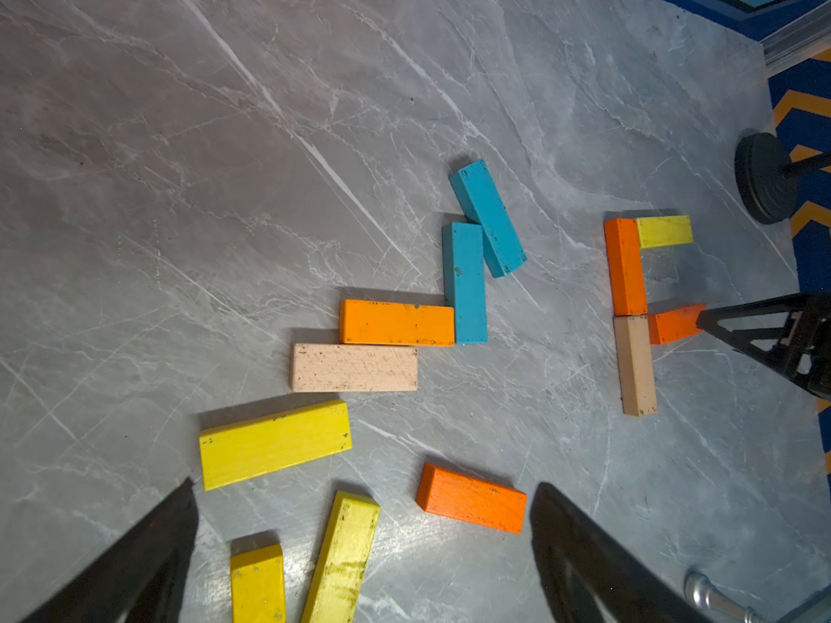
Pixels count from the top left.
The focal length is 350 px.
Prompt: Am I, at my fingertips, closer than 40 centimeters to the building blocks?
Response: yep

